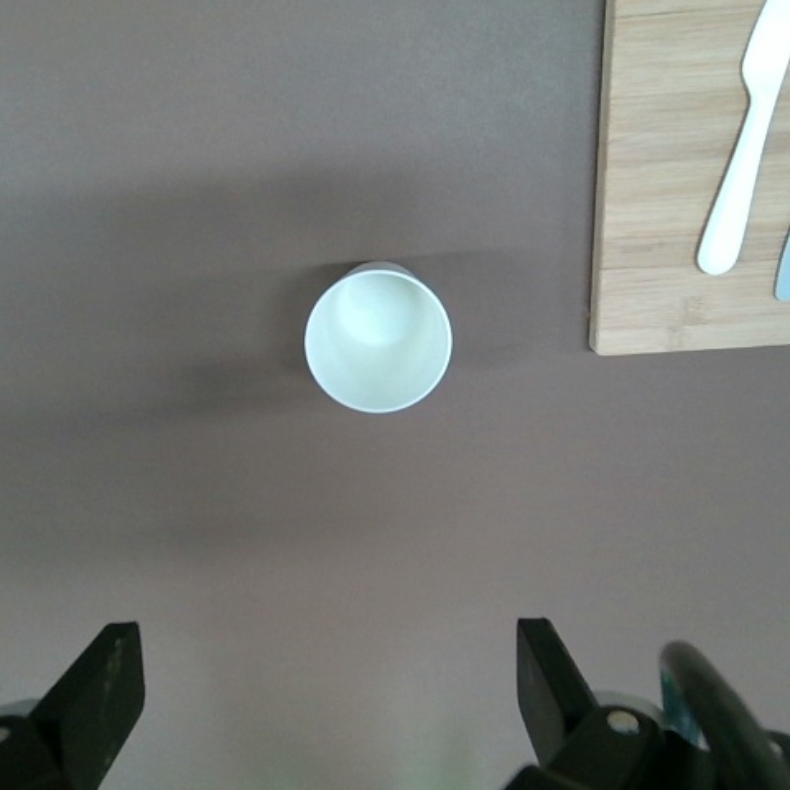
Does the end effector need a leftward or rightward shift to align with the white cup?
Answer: right
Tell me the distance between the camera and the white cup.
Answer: 40.5 centimetres
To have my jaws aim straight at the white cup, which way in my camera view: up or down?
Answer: up
